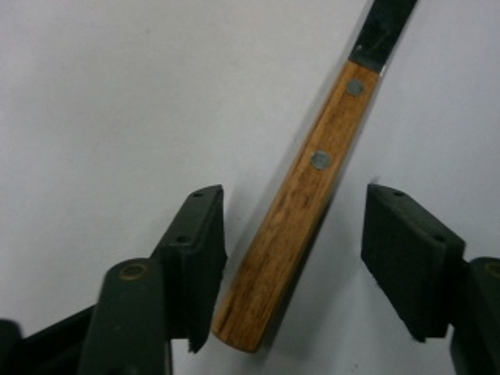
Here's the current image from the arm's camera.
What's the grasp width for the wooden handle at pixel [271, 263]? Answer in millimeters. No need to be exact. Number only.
15
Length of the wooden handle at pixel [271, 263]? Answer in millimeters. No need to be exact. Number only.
97
